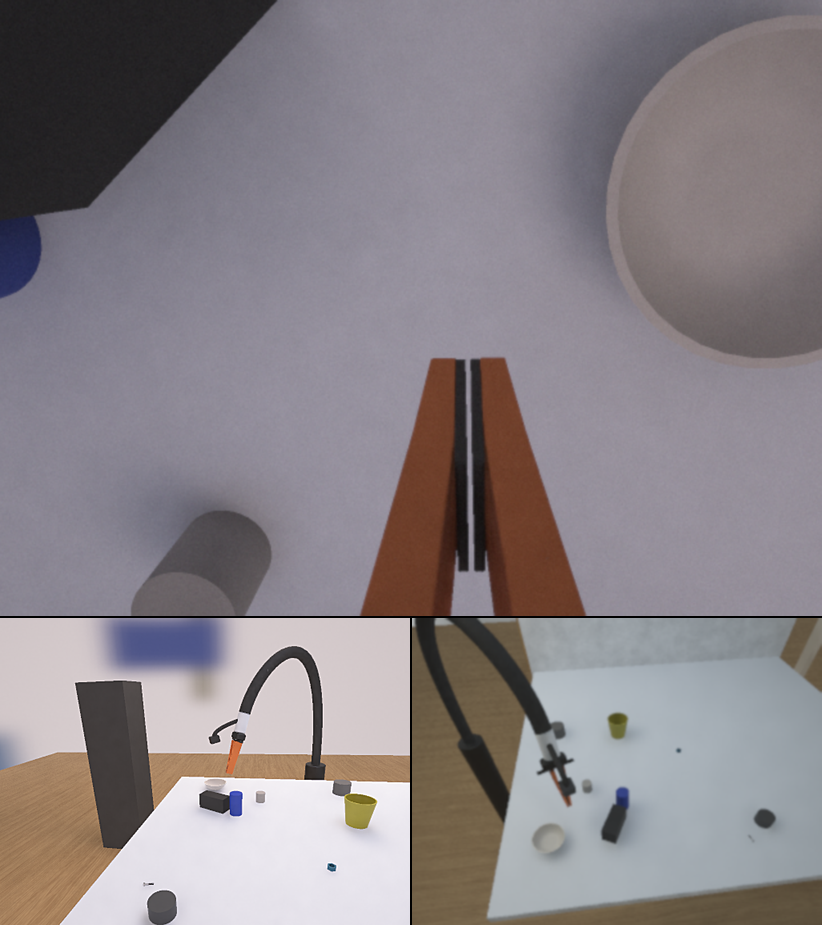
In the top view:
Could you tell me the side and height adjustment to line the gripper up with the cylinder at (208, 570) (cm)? left by 7.6, down by 8.6
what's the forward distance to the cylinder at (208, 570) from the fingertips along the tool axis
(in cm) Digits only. 3.4
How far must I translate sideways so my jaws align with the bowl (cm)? right by 9.1
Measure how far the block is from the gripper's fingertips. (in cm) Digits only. 11.6
